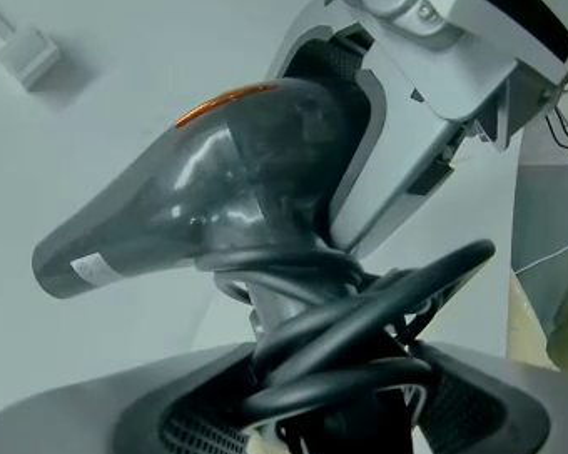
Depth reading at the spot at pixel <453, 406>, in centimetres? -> roughly 6.8 cm
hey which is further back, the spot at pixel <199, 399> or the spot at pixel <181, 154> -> the spot at pixel <181, 154>
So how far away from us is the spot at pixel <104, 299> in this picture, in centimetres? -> roughly 44.3 cm
